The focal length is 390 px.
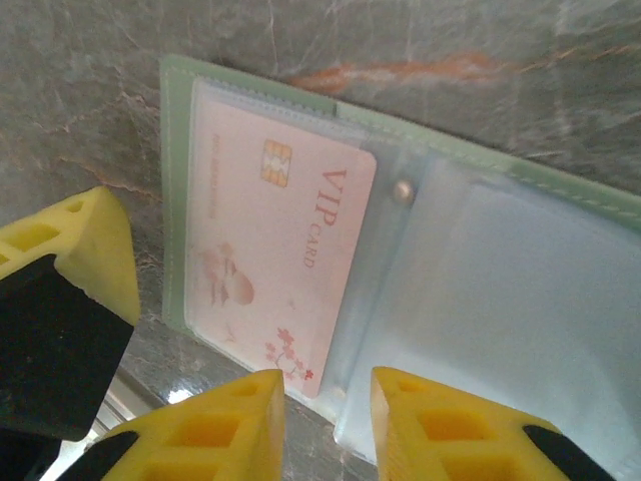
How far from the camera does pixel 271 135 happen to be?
11.1cm

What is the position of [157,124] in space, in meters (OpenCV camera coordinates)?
(-0.060, -0.040, 0.140)

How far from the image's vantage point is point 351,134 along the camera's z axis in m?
0.101

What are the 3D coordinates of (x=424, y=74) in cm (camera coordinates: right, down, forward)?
(2.2, -3.6, 8.7)

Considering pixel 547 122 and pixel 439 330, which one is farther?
pixel 439 330

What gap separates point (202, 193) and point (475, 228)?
3.52 inches

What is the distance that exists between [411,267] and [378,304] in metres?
0.017

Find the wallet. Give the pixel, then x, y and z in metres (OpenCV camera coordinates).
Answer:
[176, 180], at (-0.054, -0.021, 0.144)

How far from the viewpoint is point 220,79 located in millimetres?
118

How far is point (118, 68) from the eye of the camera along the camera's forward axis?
142mm

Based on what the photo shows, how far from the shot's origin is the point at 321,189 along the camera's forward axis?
0.358ft

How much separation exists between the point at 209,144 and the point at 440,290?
83 mm

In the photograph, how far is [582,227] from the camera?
8.0cm

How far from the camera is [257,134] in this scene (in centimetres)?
11.4

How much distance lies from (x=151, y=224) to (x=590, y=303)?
15.2 cm

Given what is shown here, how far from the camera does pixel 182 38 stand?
12.1 cm
